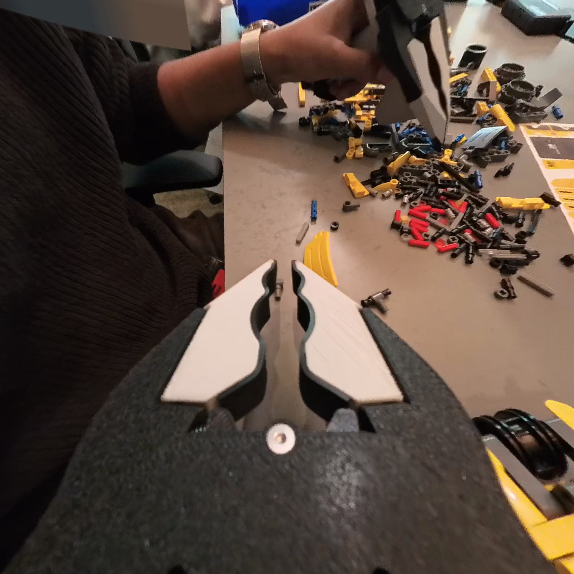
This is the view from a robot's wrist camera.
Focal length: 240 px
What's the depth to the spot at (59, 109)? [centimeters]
18
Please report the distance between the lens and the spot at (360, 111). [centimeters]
31
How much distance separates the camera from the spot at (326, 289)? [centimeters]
11
